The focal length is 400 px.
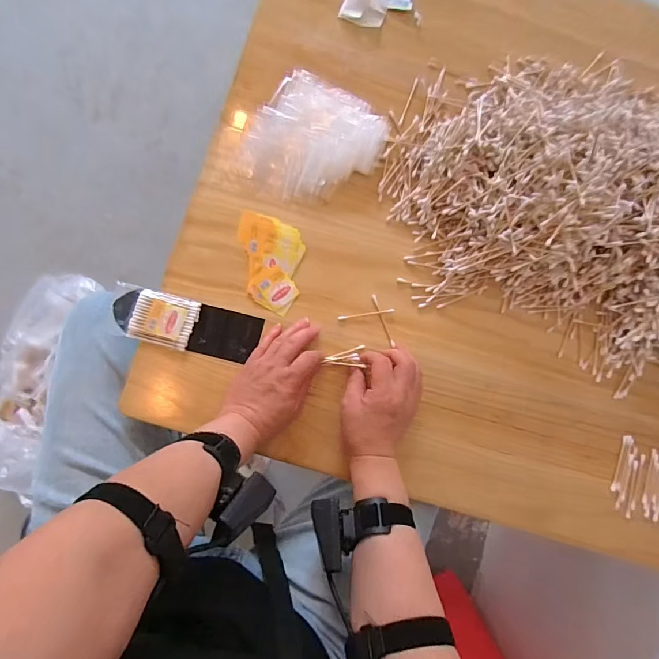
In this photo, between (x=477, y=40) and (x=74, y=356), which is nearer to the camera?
(x=74, y=356)

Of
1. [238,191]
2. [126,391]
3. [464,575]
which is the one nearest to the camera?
[126,391]

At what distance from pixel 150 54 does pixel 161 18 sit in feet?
0.314

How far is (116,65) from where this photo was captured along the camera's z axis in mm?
1012

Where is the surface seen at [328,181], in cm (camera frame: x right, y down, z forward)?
(-0.2, -18.8, 52.2)

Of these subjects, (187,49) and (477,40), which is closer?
(477,40)

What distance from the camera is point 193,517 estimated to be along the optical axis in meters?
0.312

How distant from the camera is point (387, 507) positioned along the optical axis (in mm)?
405

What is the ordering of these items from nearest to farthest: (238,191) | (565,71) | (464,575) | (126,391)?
(126,391)
(238,191)
(565,71)
(464,575)

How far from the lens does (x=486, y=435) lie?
0.520 m

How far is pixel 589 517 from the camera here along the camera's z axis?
525 mm

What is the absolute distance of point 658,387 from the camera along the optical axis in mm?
563

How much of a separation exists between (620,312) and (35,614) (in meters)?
0.647

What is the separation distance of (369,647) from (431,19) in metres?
0.742

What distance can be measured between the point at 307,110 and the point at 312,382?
34.2 centimetres

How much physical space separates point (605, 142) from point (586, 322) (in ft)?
0.724

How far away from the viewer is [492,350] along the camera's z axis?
530mm

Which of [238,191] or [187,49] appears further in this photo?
[187,49]

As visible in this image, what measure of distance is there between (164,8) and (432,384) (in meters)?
1.156

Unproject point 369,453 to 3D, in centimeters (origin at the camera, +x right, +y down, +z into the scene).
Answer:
(4.3, 13.5, 43.4)

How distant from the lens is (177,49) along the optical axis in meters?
1.036

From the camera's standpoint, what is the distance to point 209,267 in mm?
504

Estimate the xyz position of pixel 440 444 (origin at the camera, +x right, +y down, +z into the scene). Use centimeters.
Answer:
(14.0, 14.8, 51.7)
